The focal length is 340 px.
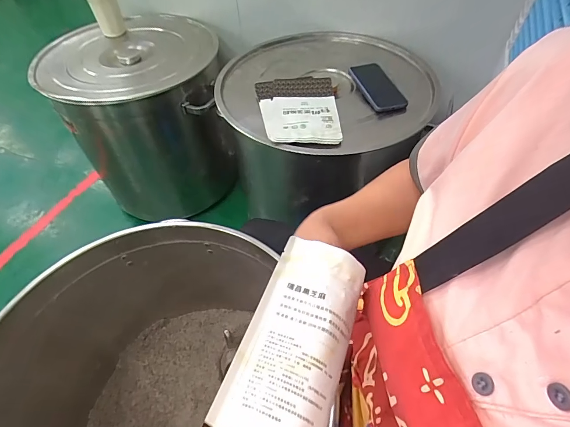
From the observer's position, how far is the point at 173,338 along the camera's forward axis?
33.36 inches

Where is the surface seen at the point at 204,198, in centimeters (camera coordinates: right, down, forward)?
(-28.2, -5.4, 120.7)

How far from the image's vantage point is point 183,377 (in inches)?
30.74

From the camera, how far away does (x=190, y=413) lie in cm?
70.9

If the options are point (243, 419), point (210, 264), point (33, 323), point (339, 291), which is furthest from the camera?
point (210, 264)

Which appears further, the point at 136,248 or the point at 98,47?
the point at 98,47

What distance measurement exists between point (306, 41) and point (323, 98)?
0.26m

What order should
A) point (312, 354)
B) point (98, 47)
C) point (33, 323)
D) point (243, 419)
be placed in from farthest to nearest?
point (98, 47), point (33, 323), point (312, 354), point (243, 419)

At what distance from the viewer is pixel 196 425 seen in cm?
72.3

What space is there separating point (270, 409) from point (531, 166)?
224 millimetres

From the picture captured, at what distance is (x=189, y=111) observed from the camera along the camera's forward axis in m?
0.93

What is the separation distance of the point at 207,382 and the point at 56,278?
1.276 feet

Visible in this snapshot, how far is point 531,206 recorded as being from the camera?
191 millimetres

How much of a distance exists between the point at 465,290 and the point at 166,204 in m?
1.06

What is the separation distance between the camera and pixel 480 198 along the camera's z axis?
0.23 metres

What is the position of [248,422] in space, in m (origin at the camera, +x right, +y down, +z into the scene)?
(-0.023, 0.133, 0.218)

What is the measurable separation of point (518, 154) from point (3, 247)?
1.46 metres

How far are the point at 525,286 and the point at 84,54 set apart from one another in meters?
1.11

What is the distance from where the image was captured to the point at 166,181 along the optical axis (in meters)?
1.10

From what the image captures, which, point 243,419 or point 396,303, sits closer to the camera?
point 243,419

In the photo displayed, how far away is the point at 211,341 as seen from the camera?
2.625ft

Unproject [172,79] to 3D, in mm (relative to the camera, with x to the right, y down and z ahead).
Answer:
(-309, -366, 937)

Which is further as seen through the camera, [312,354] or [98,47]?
[98,47]
